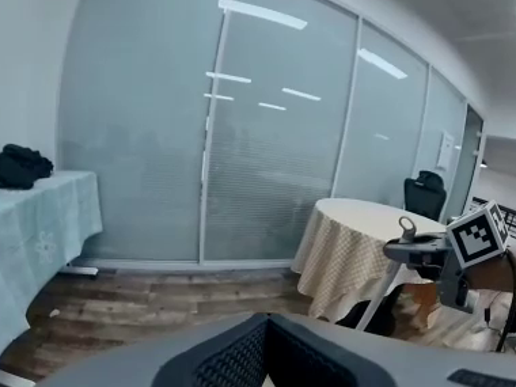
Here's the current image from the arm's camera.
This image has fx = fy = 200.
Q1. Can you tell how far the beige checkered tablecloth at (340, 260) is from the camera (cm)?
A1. 91.8 cm

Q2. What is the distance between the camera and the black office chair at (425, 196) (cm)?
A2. 160.2 cm

